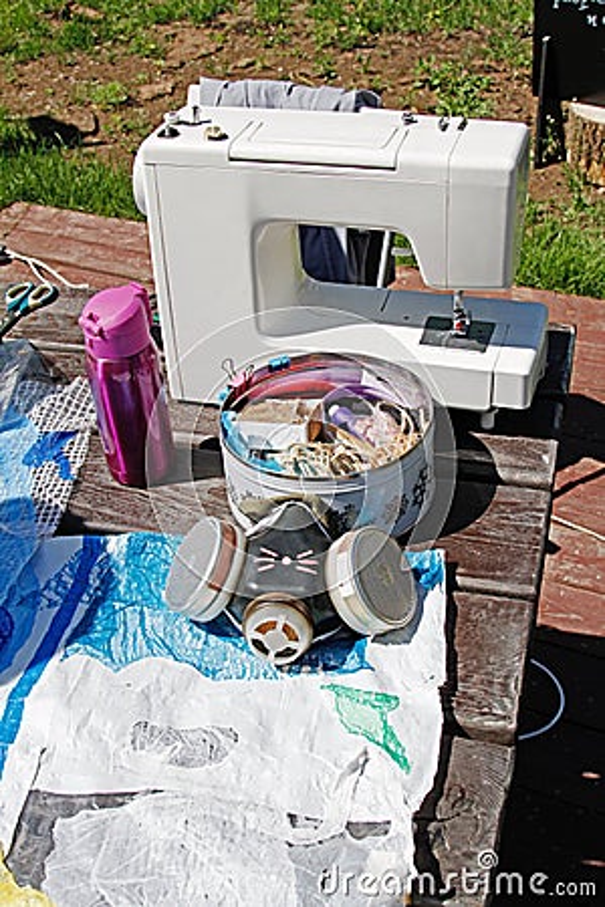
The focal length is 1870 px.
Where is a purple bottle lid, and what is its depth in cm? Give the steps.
Pixel: (117, 321)
Edges: (95, 355), (140, 285)
Size in pixels = sqrt((140 - 95)**2 + (355 - 285)**2) = 83 px
True size ~ 7.6 cm
Distance = focal length * true size / size in pixels = 1870 * 7.6 / 83 = 171.2 cm
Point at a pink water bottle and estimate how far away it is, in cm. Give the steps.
Pixel: (128, 385)
Edges: (111, 289), (144, 486)
Size in pixels = sqrt((144 - 111)**2 + (486 - 289)**2) = 200 px
True size ~ 18.6 cm
Distance = focal length * true size / size in pixels = 1870 * 18.6 / 200 = 173.9 cm
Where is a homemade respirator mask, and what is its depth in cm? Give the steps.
Pixel: (291, 581)
Edges: (170, 573), (416, 591)
Size in pixels = sqrt((416 - 170)**2 + (591 - 573)**2) = 247 px
True size ~ 21.0 cm
Distance = focal length * true size / size in pixels = 1870 * 21.0 / 247 = 159.0 cm
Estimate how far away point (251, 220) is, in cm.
180.6
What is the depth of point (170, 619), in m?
1.647
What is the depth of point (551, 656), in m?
2.299
